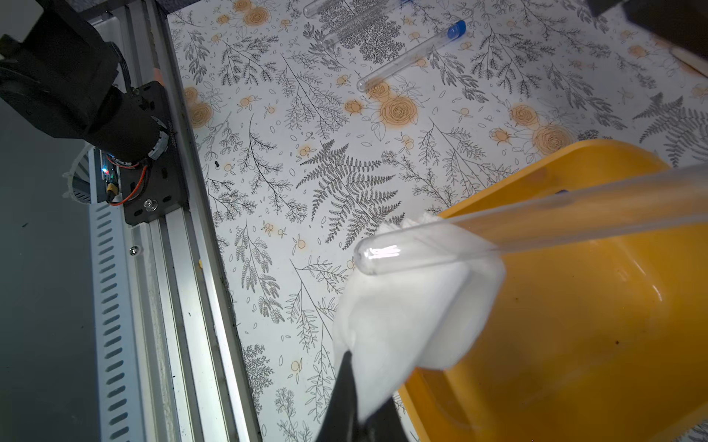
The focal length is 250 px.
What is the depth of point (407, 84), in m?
0.313
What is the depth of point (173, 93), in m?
0.350
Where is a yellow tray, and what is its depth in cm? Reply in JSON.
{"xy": [586, 361], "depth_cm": 20.3}
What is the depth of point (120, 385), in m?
0.235
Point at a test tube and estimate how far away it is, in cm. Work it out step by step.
Location: (453, 32)
Edges: (357, 89), (465, 25)
Size in the image = sqrt((465 - 357)^2 + (89 - 25)^2) = 126 px
Real size: about 15.8 cm
Distance = focal length * real size / size in the image = 250 * 15.8 / 126 = 31.3 cm
